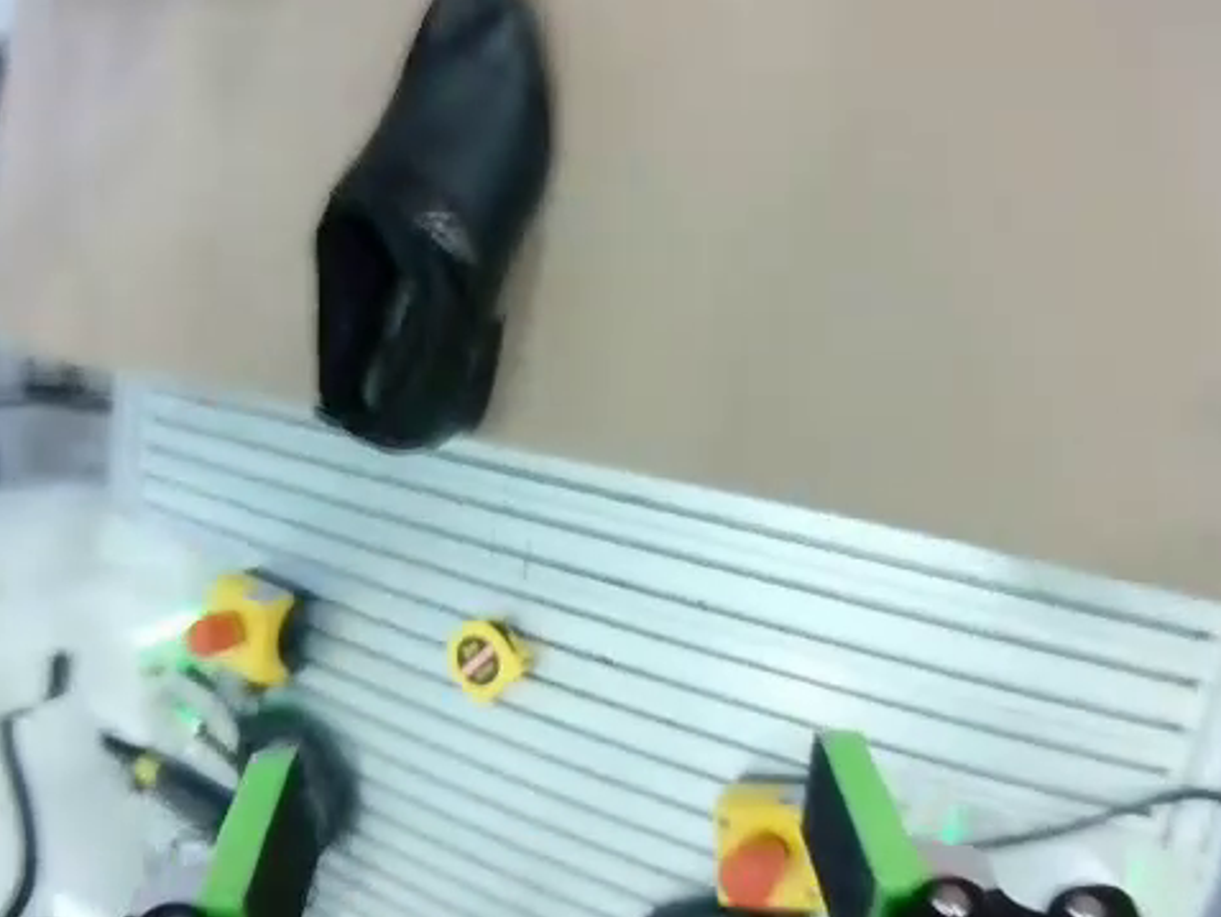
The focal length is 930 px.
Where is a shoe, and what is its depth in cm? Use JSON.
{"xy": [430, 213], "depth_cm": 44.3}
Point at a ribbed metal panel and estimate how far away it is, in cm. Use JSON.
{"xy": [752, 634], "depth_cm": 60.7}
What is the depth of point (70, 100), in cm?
70.2
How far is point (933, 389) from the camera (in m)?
0.404
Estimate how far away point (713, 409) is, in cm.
46.2
